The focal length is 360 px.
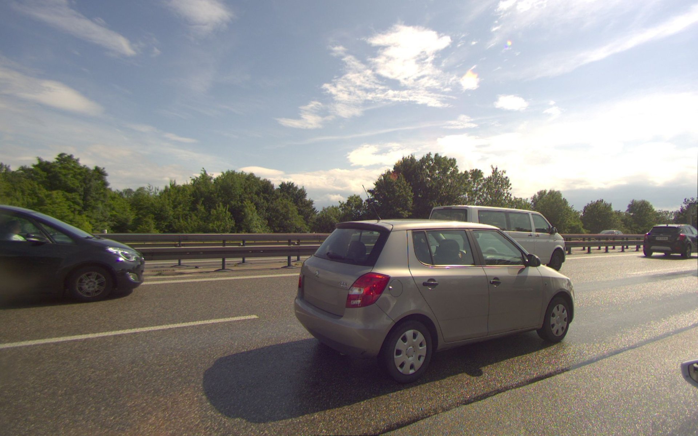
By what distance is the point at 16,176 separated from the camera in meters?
44.2

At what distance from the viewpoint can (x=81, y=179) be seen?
48.4 metres

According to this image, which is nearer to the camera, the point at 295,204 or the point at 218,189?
the point at 218,189

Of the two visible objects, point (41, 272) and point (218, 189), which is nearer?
point (41, 272)

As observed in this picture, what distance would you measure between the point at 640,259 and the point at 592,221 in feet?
221

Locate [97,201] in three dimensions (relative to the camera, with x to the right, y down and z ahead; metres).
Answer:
(-34.36, -2.44, 48.45)

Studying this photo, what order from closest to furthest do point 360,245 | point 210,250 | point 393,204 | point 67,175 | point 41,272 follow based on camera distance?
point 360,245, point 41,272, point 210,250, point 393,204, point 67,175

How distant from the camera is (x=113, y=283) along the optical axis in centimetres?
752

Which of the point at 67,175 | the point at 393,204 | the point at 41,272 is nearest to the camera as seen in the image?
the point at 41,272

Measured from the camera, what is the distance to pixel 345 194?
46.2 m

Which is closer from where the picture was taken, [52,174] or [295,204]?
[52,174]

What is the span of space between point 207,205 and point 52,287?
50.7m

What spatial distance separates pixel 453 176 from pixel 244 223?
3165cm

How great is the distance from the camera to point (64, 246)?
6056 millimetres

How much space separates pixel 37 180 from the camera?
44.3 metres

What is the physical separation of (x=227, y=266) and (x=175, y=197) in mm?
47526

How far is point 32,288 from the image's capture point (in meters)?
5.74

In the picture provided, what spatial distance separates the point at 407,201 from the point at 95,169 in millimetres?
44287

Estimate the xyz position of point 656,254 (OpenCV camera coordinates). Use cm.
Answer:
(1473, 160, 1733)

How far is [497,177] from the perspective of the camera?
56456 mm

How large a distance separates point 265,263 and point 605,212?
7821 cm

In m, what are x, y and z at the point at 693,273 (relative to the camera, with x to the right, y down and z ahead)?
(10.58, 1.58, 11.08)

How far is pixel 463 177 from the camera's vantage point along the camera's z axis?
52.8 meters
